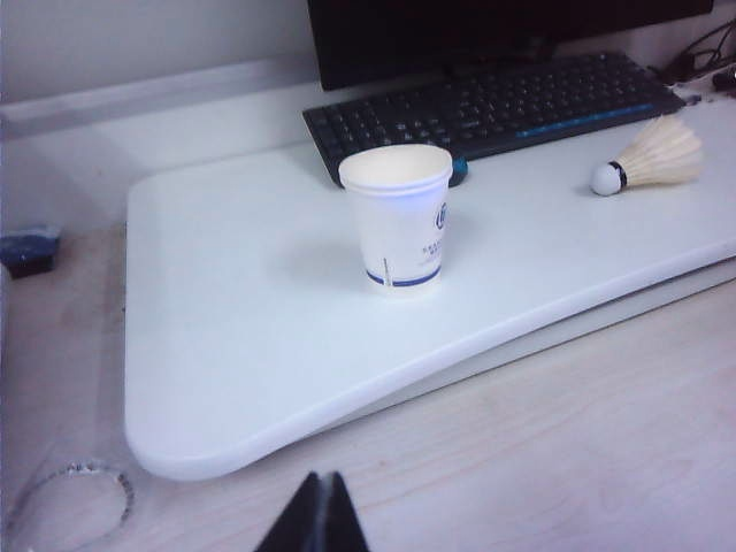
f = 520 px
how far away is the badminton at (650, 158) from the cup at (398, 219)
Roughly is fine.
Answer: 27 centimeters.
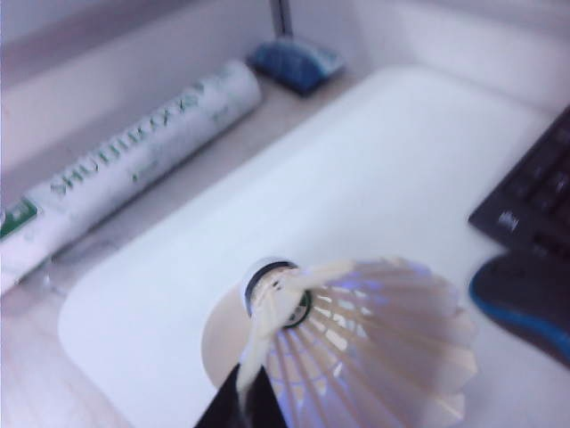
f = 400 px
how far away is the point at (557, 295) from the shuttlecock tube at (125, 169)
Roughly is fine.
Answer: 41 centimeters.
